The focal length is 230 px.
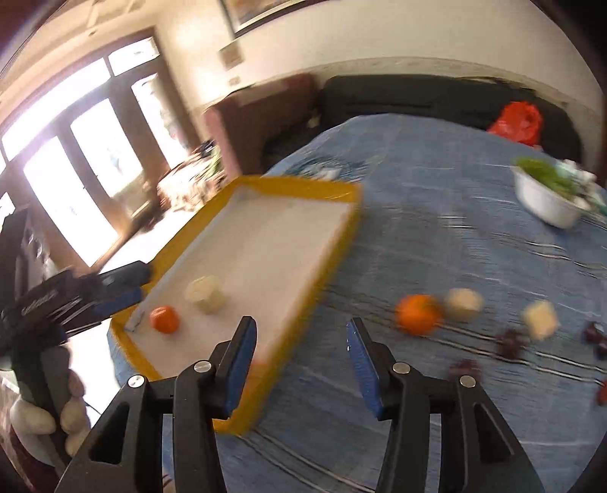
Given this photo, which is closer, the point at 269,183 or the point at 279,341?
the point at 279,341

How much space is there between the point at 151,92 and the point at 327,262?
3433mm

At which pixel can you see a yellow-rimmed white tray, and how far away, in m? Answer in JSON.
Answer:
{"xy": [341, 242], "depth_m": 0.246}

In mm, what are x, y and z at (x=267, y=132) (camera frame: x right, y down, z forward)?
(-209, -836, 1336)

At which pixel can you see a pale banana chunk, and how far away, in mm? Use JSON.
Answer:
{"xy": [205, 294], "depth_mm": 231}

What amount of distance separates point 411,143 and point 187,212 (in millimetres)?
2328

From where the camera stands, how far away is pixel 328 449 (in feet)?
0.444

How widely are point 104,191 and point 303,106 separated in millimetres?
2473

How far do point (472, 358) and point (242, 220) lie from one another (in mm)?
350

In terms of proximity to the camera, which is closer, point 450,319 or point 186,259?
point 450,319

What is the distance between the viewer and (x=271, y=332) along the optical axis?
219 mm

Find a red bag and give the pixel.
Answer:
[518,123]

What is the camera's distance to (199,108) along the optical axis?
243.6cm

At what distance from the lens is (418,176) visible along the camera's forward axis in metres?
0.338

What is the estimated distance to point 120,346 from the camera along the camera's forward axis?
0.198 meters

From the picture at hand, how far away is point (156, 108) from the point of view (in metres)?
2.135

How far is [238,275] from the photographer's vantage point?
0.281 m

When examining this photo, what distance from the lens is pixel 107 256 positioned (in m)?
2.196

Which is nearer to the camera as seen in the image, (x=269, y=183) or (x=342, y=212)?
(x=342, y=212)

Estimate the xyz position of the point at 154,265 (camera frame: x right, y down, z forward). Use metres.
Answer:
(-0.207, 0.004, 0.287)
